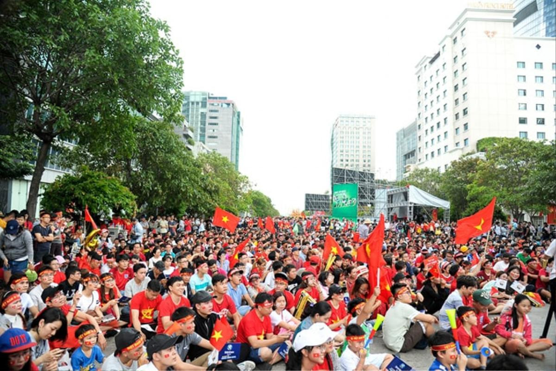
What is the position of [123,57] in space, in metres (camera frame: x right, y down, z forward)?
(-4.84, -4.01, 12.40)

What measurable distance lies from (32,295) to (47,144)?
362 inches

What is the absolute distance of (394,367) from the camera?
14.2 feet

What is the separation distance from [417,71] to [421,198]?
48511 mm

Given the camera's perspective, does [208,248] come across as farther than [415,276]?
Yes

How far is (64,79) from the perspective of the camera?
12578 mm

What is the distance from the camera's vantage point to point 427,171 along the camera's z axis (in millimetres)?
44812

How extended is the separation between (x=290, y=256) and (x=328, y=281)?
276cm

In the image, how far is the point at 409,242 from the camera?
59.0ft

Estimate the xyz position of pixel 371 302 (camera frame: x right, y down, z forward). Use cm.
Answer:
(129, 160, 542)

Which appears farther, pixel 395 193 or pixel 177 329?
pixel 395 193

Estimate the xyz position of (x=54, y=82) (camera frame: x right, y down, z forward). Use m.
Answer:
(-7.48, -3.43, 13.24)

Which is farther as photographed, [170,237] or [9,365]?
[170,237]

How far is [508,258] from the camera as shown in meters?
10.2

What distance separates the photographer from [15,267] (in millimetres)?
7965

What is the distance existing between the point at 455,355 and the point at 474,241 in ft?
52.4

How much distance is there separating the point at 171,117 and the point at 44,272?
31.2 ft

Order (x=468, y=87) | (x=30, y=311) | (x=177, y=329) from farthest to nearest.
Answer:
1. (x=468, y=87)
2. (x=30, y=311)
3. (x=177, y=329)

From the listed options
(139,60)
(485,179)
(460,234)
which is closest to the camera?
(460,234)

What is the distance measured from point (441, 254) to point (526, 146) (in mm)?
15430

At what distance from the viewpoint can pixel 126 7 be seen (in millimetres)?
12820

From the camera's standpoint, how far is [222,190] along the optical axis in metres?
33.3

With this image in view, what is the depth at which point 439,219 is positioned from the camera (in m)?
35.3
